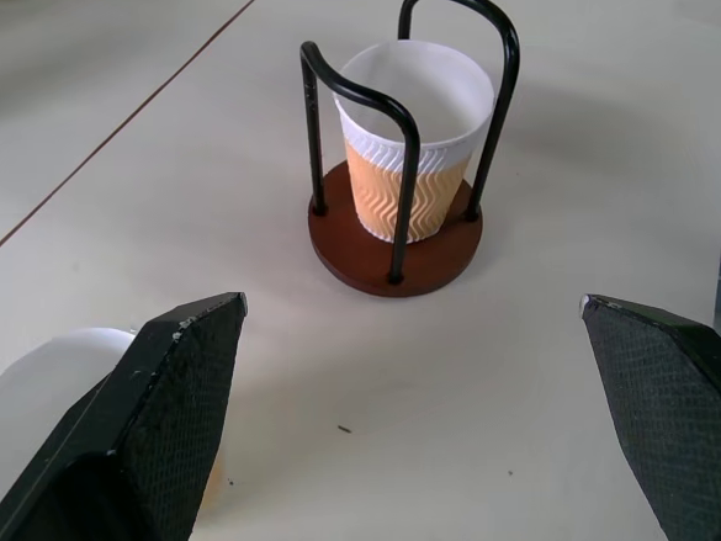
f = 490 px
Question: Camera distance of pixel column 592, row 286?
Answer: 273 mm

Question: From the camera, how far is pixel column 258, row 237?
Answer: 290 mm

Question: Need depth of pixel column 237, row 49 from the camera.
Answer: 379 mm

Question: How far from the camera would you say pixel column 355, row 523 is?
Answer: 216 mm

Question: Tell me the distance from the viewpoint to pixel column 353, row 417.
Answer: 238 mm

